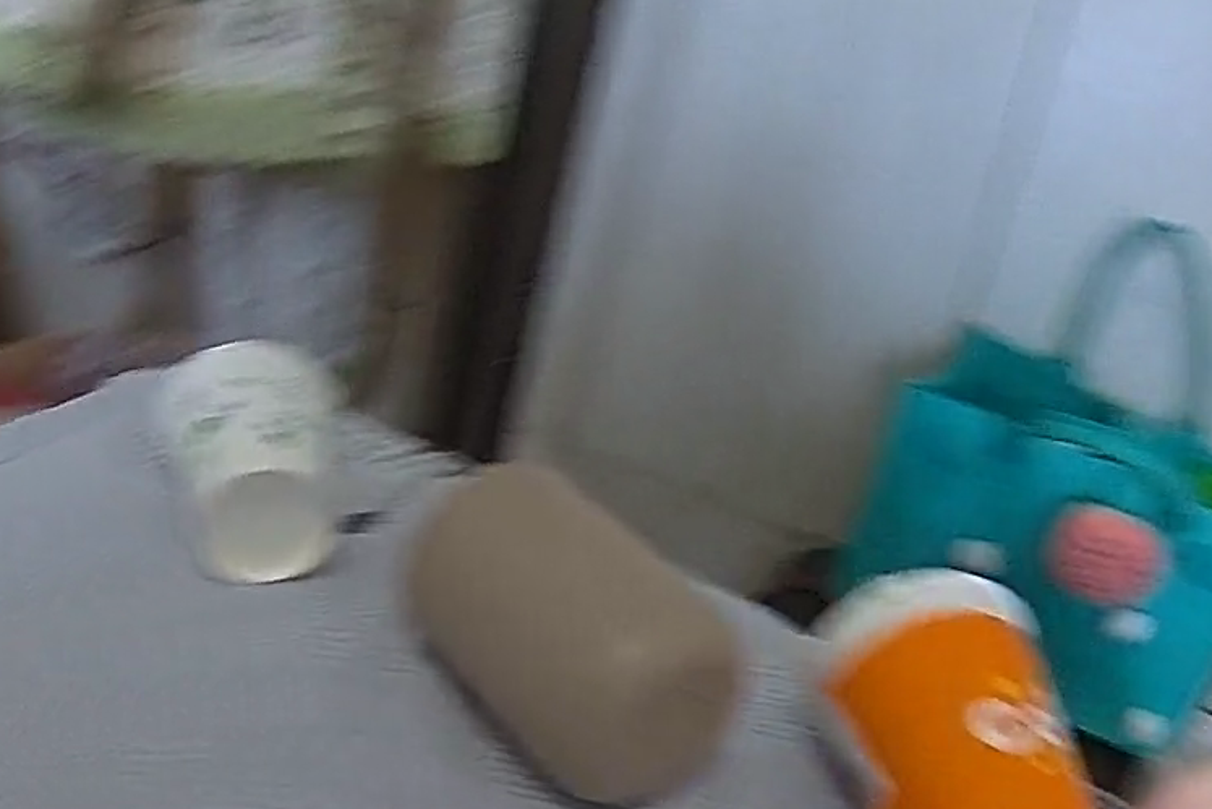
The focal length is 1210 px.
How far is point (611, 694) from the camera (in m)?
0.356
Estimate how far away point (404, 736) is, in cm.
39.6
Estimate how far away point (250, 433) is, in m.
0.442
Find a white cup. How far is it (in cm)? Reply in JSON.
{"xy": [253, 479], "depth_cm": 43.2}
